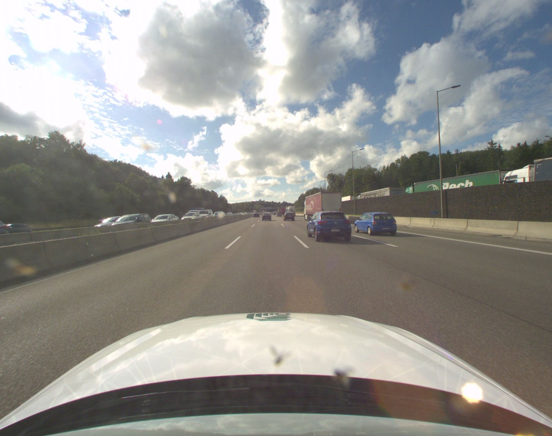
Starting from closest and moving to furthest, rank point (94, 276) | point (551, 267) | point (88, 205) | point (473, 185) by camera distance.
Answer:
point (94, 276)
point (551, 267)
point (473, 185)
point (88, 205)

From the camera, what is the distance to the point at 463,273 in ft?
21.7

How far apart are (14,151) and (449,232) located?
83628 mm

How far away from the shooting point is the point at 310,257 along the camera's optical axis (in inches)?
358

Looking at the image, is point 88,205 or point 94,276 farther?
point 88,205

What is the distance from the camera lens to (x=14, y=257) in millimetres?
6393

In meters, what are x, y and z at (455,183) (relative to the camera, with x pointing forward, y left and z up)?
(30.07, -19.35, 3.68)

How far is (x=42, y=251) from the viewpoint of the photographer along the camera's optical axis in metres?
7.22

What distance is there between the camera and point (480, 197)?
22.2 m

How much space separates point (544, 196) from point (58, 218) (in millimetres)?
70756

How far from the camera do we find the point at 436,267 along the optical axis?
24.0ft

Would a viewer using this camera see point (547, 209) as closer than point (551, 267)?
No

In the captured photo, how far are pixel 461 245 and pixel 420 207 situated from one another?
20627 mm

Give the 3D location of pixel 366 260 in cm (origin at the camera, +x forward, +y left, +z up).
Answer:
(846, -273, -127)

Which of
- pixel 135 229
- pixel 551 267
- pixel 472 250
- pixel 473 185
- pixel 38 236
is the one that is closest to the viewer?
pixel 551 267

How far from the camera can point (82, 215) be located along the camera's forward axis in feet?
198

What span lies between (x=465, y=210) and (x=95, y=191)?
7989cm

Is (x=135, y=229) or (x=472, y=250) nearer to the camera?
(x=472, y=250)

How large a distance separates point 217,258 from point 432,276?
20.1 feet

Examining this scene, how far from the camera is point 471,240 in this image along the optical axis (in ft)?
44.0

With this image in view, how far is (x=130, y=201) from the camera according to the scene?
213 feet

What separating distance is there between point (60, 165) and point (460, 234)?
8153 cm

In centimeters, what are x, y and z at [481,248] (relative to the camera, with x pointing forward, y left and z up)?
(1066, -775, -114)
